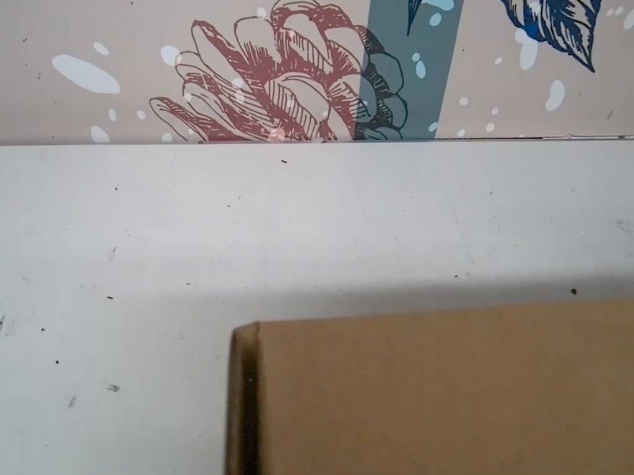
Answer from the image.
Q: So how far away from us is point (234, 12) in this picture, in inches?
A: 15.8
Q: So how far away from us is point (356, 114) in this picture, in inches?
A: 18.5
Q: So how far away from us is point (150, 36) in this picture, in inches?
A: 15.8
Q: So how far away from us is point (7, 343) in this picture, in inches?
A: 9.5
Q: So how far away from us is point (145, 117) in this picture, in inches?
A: 17.4
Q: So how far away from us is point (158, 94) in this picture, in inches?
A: 17.1
